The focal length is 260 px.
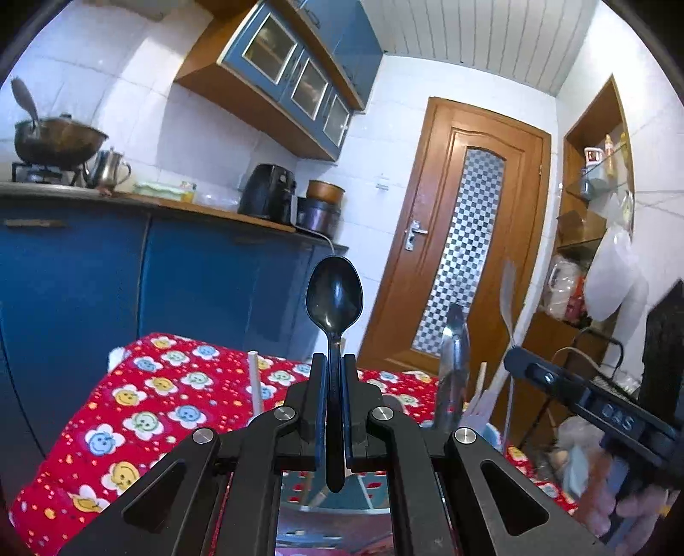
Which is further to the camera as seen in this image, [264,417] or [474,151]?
[474,151]

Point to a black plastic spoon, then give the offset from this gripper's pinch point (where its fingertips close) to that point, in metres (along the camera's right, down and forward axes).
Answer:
(334, 294), offset (-0.001, -0.034, 0.006)

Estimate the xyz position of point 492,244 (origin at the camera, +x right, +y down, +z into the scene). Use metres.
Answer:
(0.891, -0.279, 1.306)

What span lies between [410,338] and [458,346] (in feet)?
4.593

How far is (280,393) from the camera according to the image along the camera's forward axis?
0.333 m

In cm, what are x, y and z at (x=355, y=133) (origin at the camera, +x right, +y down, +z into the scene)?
(12.7, -106.2, 152.9)

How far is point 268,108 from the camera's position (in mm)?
937

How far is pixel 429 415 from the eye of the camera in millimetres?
366

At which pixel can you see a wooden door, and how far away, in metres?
[461, 239], 1.370 metres

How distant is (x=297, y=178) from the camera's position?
1.696 metres

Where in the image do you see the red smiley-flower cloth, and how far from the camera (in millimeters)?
(140, 411), 196 millimeters

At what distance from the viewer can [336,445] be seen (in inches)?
3.39

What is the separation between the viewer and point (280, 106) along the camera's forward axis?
3.053 ft

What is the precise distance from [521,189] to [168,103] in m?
1.860

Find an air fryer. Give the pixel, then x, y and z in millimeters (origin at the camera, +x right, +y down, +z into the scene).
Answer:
(267, 194), at (-311, -445, 1113)

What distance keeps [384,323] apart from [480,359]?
0.633 meters

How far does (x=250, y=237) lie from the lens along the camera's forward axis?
2.695ft

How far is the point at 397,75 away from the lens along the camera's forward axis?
4.506 ft

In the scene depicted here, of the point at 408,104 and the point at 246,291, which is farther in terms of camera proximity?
the point at 408,104

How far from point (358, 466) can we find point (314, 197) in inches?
58.88

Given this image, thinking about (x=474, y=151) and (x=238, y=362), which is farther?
(x=474, y=151)
